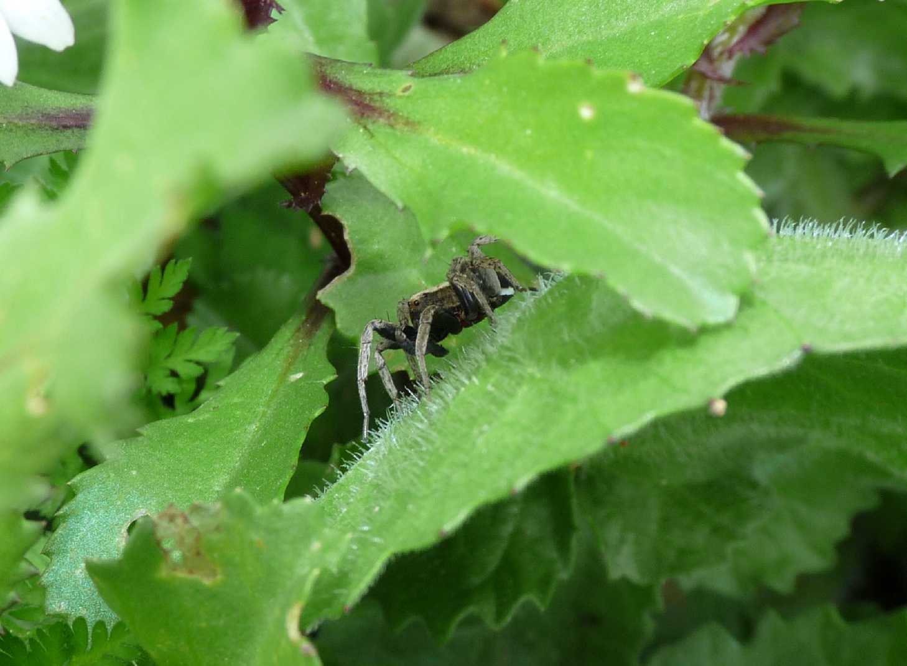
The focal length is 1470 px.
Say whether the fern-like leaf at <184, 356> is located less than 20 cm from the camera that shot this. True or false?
true
